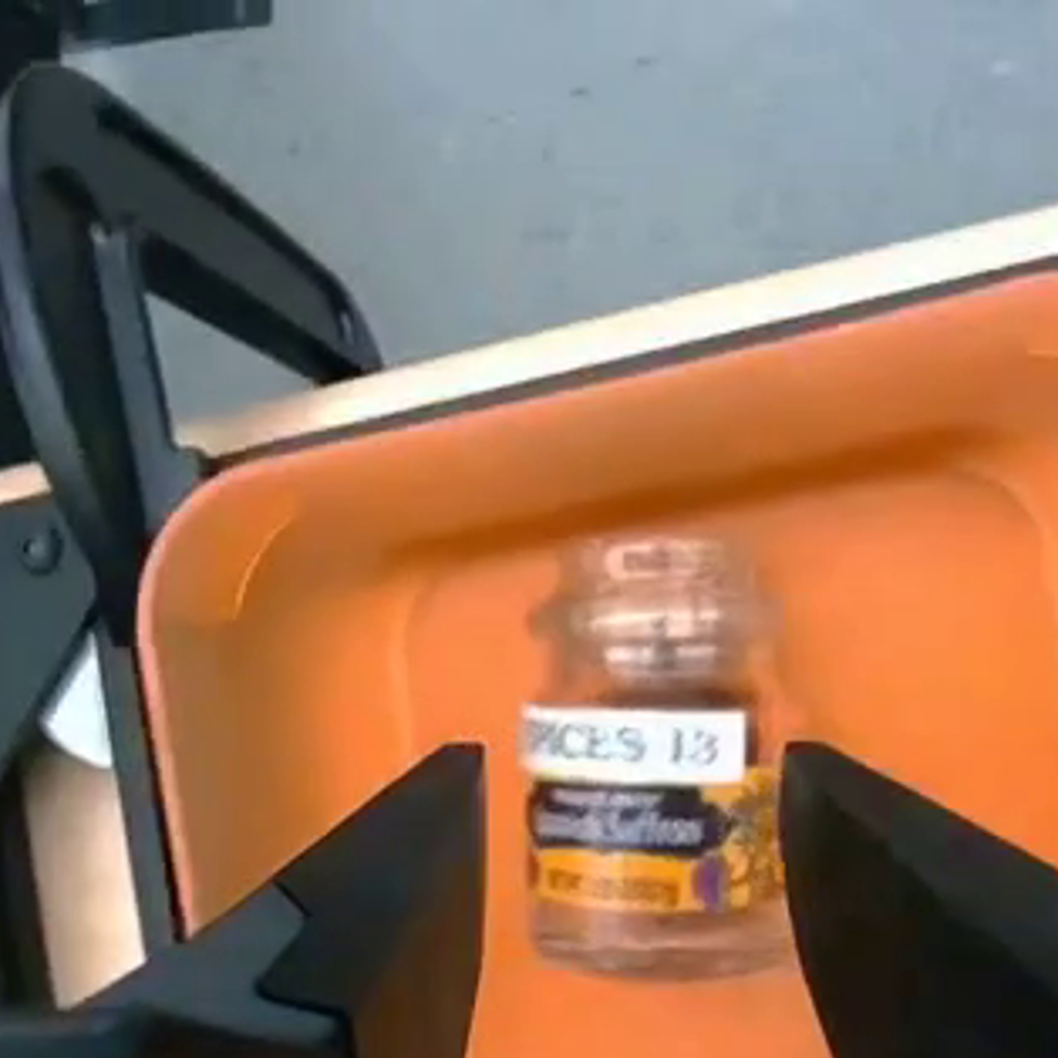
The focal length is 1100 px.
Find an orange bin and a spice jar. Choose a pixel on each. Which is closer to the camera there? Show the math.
Orange bin: pixel (982, 459), depth ~ 16.9 cm
Spice jar: pixel (645, 739), depth ~ 13.7 cm
Depths: 13.7 < 16.9
Answer: spice jar
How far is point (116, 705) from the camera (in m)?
0.186
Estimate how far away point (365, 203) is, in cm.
106.0
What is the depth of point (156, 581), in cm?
13.8
